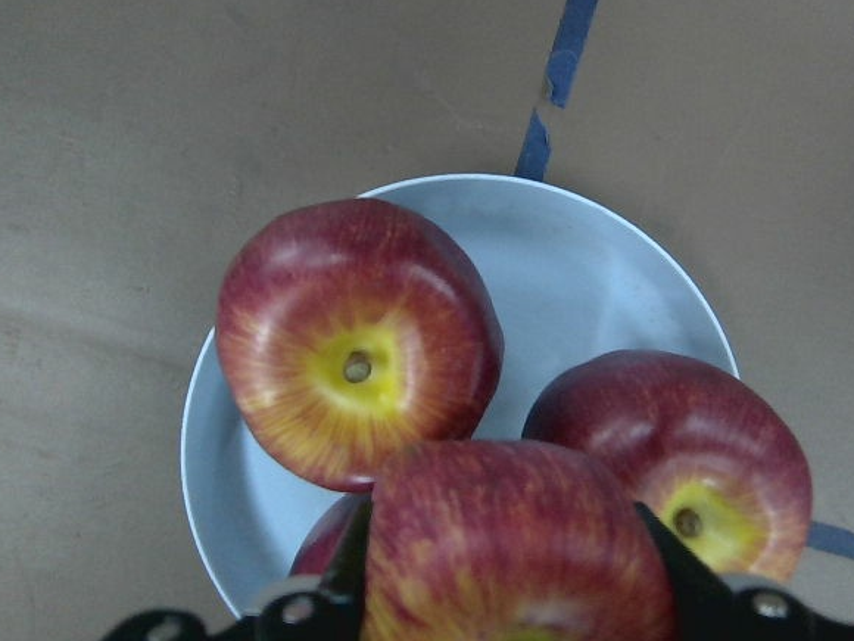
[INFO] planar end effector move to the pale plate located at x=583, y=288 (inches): right: 1.2, up: 2.0
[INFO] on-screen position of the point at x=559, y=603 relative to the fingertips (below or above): below
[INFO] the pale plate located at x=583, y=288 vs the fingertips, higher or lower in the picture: higher
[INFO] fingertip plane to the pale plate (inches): 2.9
